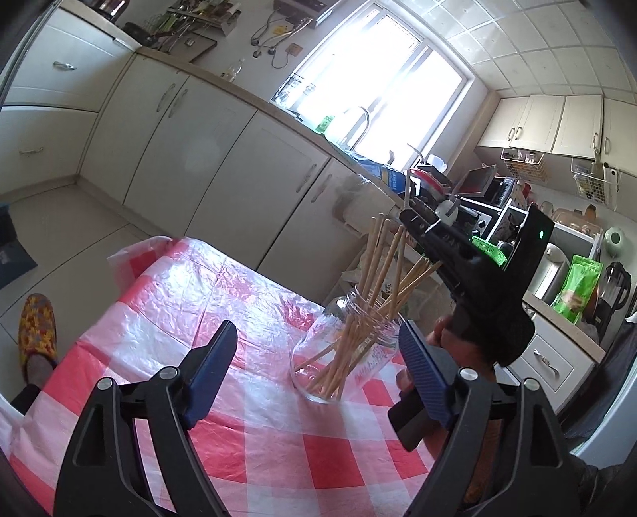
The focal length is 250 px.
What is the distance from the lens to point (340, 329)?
21.7 centimetres

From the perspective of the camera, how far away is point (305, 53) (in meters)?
1.19

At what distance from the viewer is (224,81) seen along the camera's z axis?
2.518 ft

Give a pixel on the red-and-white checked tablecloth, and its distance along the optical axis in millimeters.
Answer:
(191, 302), 233 millimeters

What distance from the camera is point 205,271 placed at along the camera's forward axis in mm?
301

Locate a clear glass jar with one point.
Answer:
(345, 358)

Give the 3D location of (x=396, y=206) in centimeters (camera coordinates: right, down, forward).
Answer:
(37.0, -24.7, 110.3)

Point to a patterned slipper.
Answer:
[37, 330]

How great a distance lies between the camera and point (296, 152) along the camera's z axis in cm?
94.4

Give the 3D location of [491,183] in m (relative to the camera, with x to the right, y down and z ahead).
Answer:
(1.140, -0.494, 1.268)

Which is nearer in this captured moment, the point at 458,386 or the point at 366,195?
the point at 458,386

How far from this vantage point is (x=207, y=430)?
12.7 centimetres

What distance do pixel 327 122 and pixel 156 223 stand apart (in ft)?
3.83

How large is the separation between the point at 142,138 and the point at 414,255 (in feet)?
4.16

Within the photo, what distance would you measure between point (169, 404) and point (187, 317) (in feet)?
0.59

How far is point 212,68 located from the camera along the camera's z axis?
1.09 metres

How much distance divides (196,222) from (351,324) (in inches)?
38.35

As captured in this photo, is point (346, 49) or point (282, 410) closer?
point (282, 410)

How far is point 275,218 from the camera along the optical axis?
1.03 metres

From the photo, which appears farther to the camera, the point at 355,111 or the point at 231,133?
the point at 355,111
